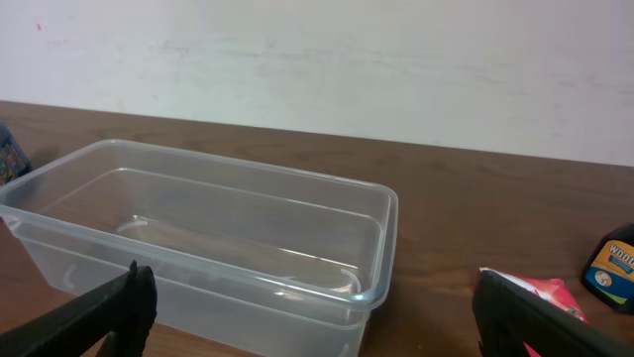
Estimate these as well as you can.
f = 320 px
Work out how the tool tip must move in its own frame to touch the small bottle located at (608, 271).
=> right by 26.9 cm, then down by 12.9 cm, then forward by 16.0 cm
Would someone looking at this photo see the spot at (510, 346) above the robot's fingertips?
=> no
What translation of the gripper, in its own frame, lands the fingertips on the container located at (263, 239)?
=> left by 5.7 cm, then down by 13.5 cm, then forward by 21.7 cm
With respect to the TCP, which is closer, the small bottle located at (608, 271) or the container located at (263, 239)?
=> the container
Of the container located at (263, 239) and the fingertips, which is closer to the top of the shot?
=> the container located at (263, 239)
